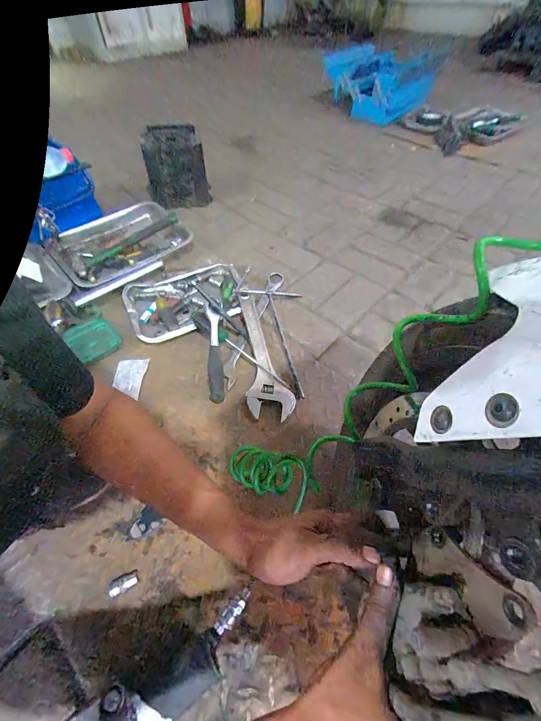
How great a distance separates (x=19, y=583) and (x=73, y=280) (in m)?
0.631

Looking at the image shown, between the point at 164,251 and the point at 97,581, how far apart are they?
791 mm

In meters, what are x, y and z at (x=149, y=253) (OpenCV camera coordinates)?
(-0.349, -0.310, 0.879)

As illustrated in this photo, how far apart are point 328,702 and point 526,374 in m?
0.256

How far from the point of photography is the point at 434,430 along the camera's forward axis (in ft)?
0.782

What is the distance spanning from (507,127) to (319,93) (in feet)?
3.504

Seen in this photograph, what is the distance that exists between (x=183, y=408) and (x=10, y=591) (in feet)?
1.219

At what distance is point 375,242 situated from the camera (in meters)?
1.044

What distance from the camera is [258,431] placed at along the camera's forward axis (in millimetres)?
609

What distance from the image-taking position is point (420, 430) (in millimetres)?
251

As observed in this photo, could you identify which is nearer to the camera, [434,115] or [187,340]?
[187,340]

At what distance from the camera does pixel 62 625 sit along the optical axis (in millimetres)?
439

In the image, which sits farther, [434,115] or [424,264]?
[434,115]

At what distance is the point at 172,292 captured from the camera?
31.53 inches

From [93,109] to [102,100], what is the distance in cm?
4.2

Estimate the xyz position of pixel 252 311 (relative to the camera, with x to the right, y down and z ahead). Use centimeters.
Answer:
(-4.4, -11.9, 73.8)

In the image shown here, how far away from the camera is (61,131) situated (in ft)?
3.384

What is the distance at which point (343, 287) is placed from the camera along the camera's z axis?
2.856 ft

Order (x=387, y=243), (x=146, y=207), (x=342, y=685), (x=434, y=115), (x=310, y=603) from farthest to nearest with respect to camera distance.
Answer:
1. (x=434, y=115)
2. (x=387, y=243)
3. (x=146, y=207)
4. (x=310, y=603)
5. (x=342, y=685)

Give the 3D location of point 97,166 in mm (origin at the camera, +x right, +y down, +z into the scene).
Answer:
(-602, -675, 1061)

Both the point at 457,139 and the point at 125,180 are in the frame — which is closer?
the point at 125,180

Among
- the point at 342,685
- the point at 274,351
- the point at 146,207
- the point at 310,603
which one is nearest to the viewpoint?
the point at 342,685

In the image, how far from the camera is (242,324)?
0.767 metres
